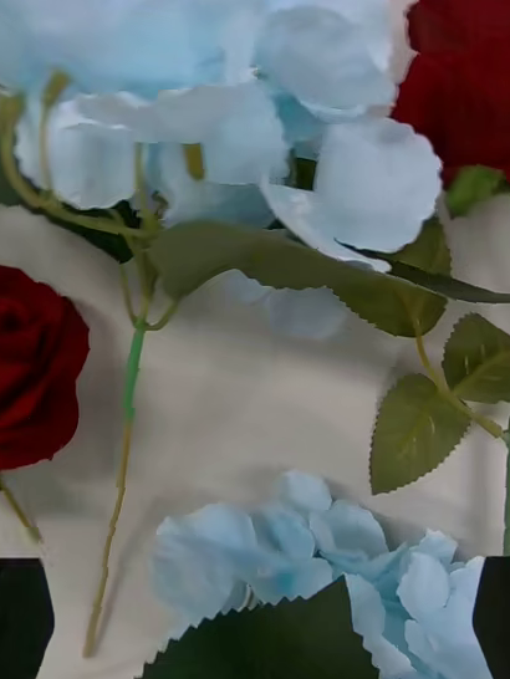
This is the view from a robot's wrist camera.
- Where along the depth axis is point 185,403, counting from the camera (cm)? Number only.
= 22.0
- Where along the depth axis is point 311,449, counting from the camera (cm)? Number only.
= 20.5
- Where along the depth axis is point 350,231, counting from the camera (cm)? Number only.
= 11.2
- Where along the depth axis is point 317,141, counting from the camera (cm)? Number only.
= 11.0
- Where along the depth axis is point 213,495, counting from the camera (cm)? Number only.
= 22.2
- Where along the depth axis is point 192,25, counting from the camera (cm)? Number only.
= 8.9
